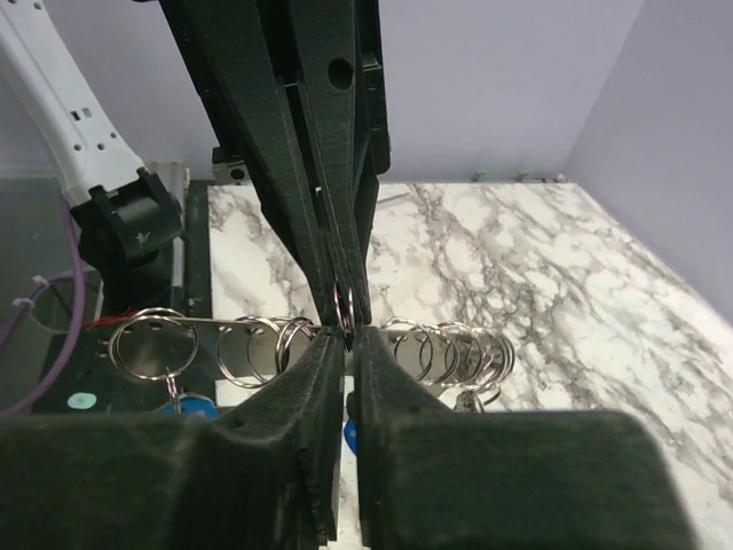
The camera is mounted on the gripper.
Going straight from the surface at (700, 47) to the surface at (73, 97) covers 83.0 centimeters.
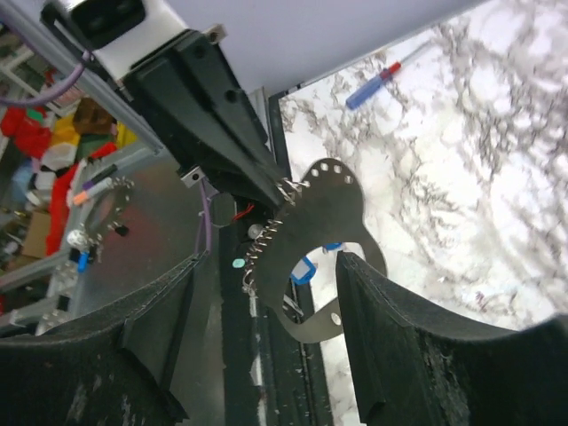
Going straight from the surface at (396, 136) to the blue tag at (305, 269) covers 42.2 centimeters.
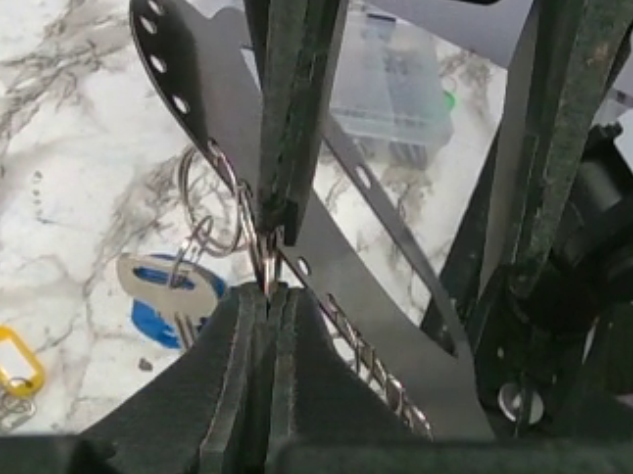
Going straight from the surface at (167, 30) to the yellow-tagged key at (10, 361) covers 33.6 centimeters.
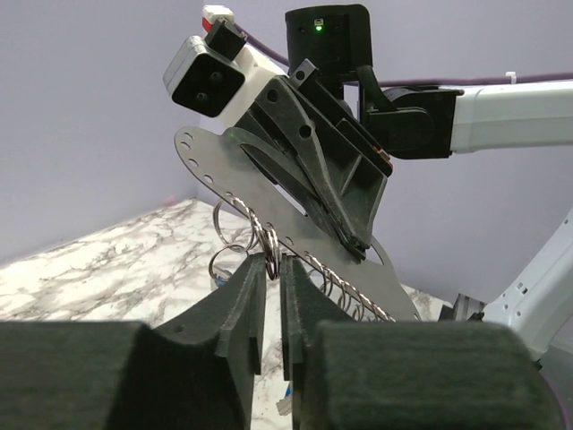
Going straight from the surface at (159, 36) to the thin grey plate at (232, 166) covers 75.0 centimeters.
